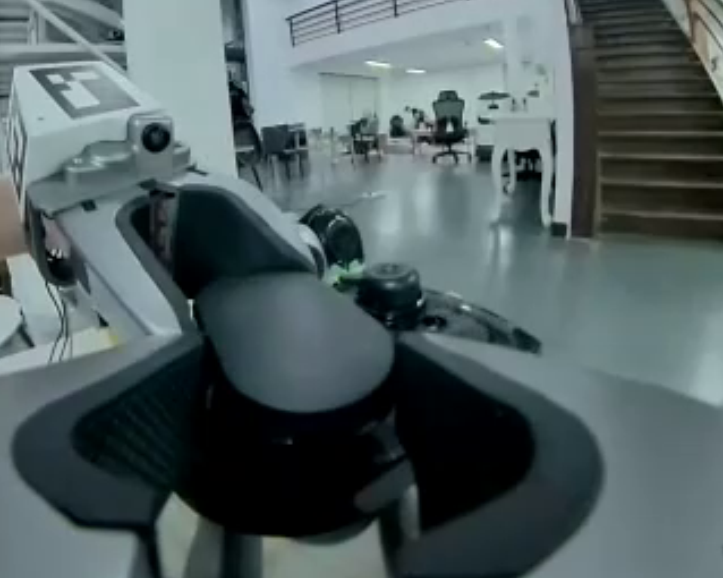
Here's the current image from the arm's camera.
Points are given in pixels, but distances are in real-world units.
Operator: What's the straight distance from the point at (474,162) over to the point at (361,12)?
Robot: Around 154.3 inches.
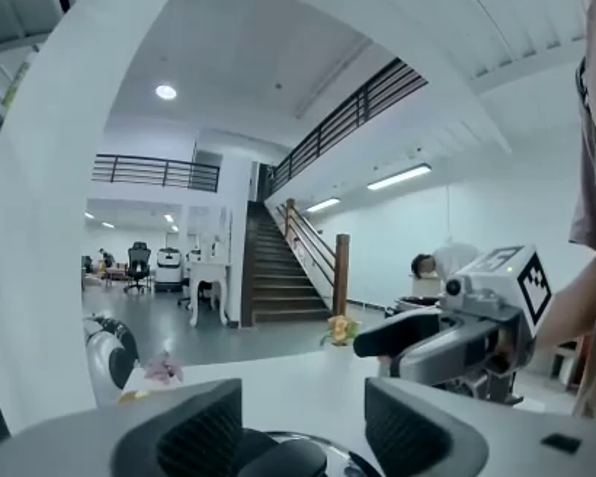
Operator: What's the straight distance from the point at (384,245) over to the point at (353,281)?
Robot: Around 43.1 inches.
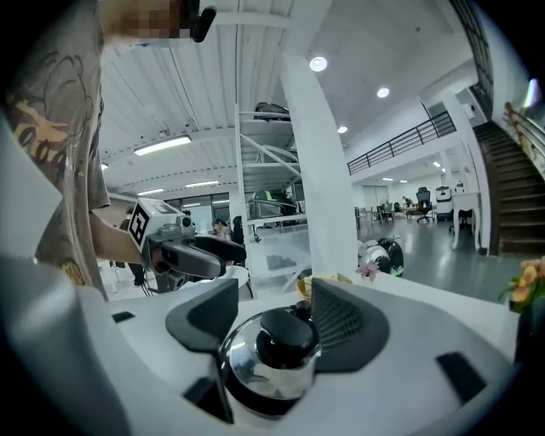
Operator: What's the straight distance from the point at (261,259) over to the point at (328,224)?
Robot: Around 22.9 inches.
